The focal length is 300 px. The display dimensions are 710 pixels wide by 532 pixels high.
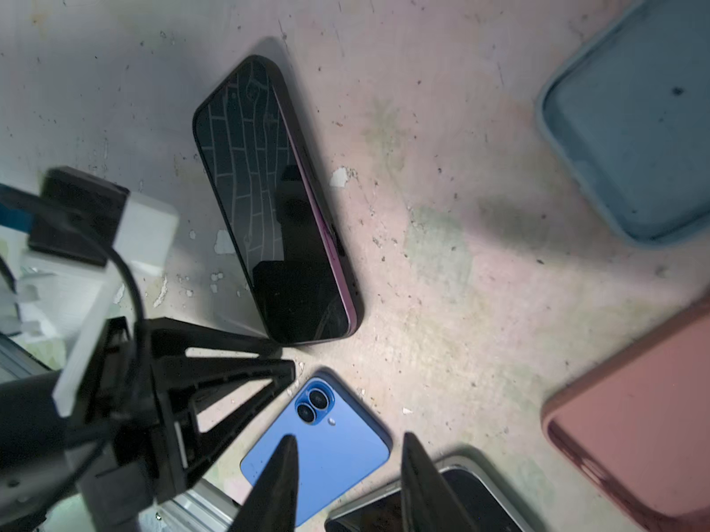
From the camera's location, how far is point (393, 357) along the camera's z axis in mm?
181

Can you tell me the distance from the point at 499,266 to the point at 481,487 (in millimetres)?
119

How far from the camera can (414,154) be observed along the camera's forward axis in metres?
0.151

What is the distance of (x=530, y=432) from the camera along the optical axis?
160 mm

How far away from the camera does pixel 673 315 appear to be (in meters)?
0.126

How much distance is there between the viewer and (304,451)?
219 millimetres

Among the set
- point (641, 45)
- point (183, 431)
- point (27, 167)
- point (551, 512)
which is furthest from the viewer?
point (27, 167)

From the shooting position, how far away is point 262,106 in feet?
0.545

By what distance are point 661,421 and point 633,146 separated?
112 mm

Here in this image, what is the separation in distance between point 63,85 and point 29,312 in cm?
22.6

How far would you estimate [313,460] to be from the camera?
0.218 m

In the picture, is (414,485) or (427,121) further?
(427,121)

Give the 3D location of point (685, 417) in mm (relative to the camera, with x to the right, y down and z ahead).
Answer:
(142, 61, 132)

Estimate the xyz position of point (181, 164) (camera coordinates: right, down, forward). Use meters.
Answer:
(-0.124, -0.067, 0.212)

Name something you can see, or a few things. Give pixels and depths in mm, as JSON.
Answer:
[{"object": "phone", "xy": [275, 207], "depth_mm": 178}]

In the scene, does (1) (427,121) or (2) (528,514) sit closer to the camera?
(1) (427,121)

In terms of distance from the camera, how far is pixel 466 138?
0.141 metres

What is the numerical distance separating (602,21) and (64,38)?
34.2cm
